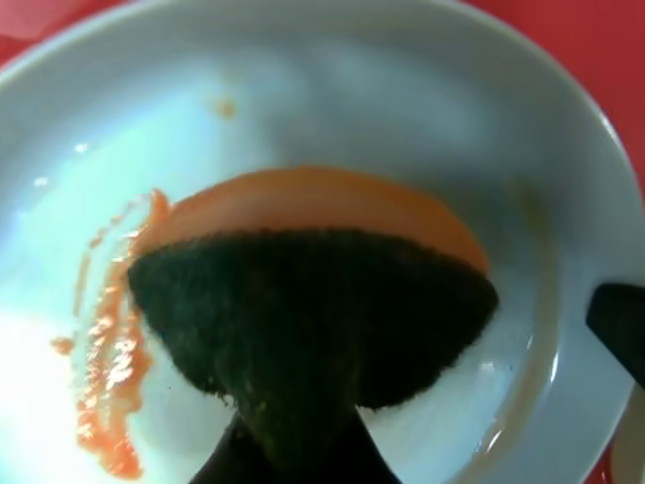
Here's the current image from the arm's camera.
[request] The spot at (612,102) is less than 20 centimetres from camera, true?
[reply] Yes.
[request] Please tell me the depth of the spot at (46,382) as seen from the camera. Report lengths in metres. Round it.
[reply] 0.10 metres.
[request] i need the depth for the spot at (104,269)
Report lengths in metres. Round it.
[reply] 0.10 metres.
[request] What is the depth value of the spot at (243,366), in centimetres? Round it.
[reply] 7 centimetres.
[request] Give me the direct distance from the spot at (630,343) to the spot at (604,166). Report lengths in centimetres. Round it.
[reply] 5 centimetres.
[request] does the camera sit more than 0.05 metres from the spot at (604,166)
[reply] Yes.
